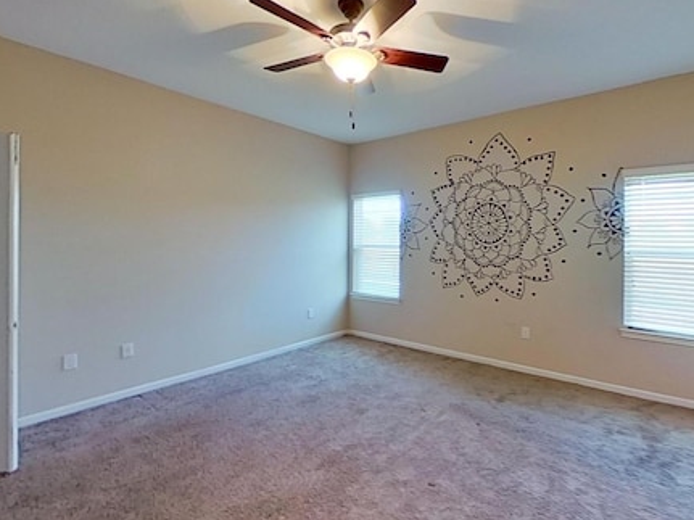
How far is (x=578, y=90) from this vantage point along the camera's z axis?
3.80 m

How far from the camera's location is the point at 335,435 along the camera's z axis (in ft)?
10.1

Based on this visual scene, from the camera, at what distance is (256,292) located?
16.7 feet

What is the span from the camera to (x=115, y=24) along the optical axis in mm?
3068

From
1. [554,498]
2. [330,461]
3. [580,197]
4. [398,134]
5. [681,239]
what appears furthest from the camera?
[398,134]

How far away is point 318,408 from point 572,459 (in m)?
1.96

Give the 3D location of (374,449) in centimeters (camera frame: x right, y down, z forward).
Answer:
(20, 127, 285)

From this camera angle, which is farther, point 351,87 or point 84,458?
point 351,87

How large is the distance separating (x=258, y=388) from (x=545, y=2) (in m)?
3.74

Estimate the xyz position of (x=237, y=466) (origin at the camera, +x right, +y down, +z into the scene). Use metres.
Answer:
(-0.65, 1.27, 2.73)

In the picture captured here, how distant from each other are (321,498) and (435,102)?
3.58m

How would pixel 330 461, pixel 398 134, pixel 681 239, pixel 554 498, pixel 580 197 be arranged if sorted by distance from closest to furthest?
1. pixel 554 498
2. pixel 330 461
3. pixel 681 239
4. pixel 580 197
5. pixel 398 134

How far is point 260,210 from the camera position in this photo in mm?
5080

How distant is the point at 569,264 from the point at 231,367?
3.66 meters

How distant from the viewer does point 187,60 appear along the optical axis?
355 centimetres

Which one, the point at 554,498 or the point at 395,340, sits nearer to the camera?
the point at 554,498

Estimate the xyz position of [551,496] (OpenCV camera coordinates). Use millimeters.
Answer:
(1117, 1289, 2204)

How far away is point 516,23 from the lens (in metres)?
2.67

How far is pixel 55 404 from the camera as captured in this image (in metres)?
3.62

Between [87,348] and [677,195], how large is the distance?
5054 mm

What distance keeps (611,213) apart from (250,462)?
11.9 feet

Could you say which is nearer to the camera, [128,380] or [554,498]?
[554,498]

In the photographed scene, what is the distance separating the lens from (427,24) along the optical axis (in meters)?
2.77
